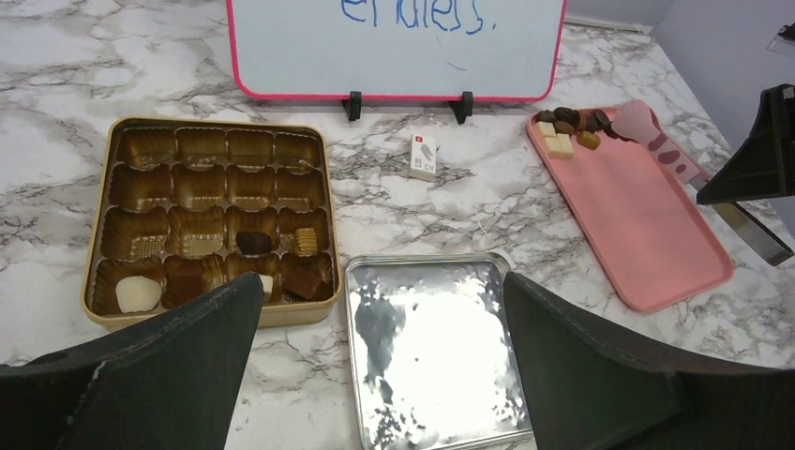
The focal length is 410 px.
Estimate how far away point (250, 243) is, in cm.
35.4
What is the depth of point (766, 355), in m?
0.517
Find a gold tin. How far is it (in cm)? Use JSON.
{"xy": [205, 180], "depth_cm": 36.5}
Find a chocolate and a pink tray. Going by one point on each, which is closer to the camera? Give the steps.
Chocolate: at (255, 244), depth ≈ 35.3 cm
Pink tray: at (661, 253), depth ≈ 54.2 cm
Compare the depths: 35.3 < 54.2
Answer: chocolate
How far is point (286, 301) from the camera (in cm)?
34.8
